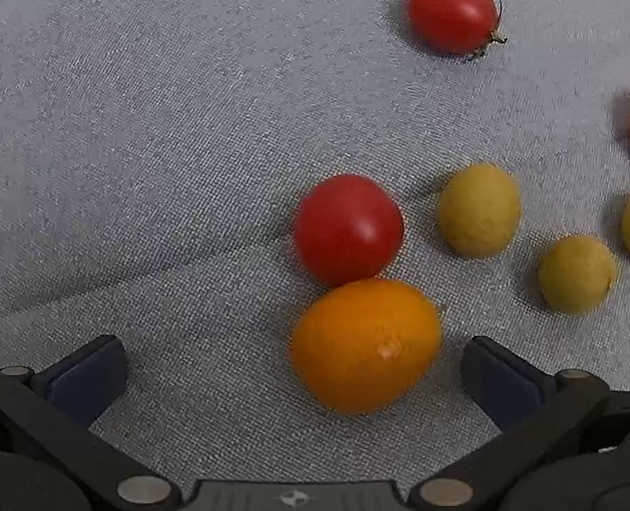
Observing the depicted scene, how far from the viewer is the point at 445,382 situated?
146 millimetres

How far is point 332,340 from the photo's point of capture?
12.5cm

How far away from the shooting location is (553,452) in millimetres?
72

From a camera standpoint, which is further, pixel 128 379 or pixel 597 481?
pixel 128 379

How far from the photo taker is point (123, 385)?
13.5 cm

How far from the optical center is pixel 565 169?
165mm

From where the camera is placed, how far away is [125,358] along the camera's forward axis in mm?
141

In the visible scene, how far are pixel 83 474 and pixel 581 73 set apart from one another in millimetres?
207

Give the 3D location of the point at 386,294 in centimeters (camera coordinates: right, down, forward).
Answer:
(1.8, 1.0, 12.9)

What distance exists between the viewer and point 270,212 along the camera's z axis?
6.20 inches

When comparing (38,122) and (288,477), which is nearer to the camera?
(288,477)

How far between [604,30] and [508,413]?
0.171 metres

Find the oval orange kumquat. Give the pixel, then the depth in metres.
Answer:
[367,344], 0.123 metres

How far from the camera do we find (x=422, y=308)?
5.10 inches

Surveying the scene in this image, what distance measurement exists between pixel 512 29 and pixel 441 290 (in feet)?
0.366

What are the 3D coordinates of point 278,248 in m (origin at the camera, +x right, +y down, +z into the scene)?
(-0.011, -0.002, 0.155)

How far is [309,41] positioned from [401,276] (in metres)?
0.091
